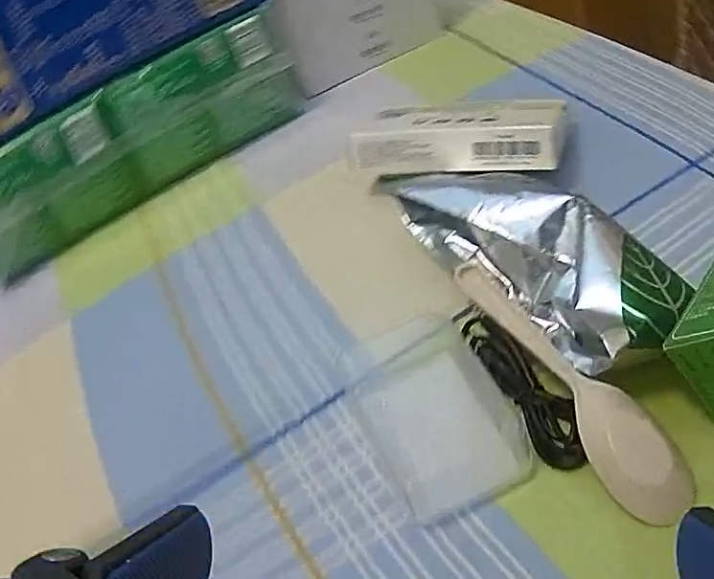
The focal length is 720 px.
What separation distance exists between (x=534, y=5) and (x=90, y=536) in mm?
784

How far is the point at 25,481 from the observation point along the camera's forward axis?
0.340 m

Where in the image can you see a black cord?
(527, 400)

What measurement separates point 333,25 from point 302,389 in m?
0.307

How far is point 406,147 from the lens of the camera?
39.5 centimetres

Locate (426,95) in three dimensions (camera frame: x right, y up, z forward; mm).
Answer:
(48, 141, 502)

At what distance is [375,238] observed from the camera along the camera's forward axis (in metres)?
0.401

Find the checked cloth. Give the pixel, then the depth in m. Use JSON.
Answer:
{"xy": [287, 343], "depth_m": 0.361}

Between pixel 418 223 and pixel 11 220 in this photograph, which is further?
pixel 11 220

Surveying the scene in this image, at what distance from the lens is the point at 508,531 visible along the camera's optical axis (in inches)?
10.01

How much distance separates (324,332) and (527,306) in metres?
0.107

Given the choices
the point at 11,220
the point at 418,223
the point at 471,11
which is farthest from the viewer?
the point at 471,11

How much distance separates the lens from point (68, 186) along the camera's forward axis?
459 mm

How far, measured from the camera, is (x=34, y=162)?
0.439m

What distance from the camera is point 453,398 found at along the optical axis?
30.7cm

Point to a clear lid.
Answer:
(450, 438)

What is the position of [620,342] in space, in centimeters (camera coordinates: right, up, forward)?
(10.0, -1.9, 25.9)

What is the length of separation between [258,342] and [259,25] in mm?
236

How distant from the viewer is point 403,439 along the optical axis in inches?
11.81

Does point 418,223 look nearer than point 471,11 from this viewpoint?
Yes
